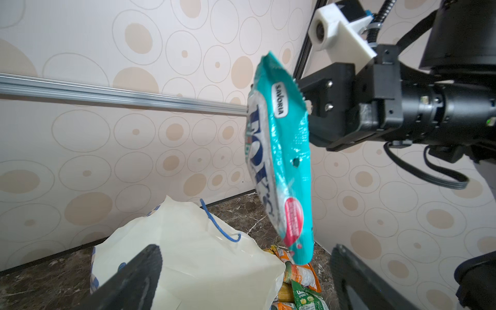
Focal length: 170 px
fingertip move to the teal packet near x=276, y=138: Right 2.0 cm, up 4.6 cm and forward 4.3 cm.
